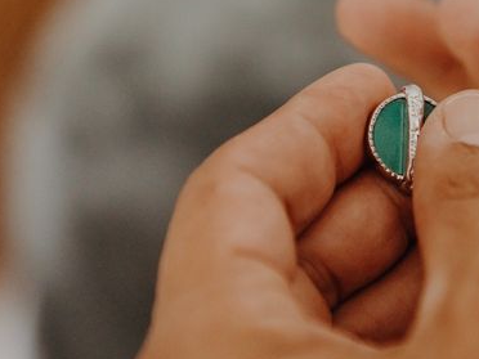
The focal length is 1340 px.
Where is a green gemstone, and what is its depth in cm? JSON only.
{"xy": [394, 134], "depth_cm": 29.3}
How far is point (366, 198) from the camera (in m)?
0.300
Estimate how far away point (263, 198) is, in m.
0.264
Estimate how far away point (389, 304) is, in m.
0.295
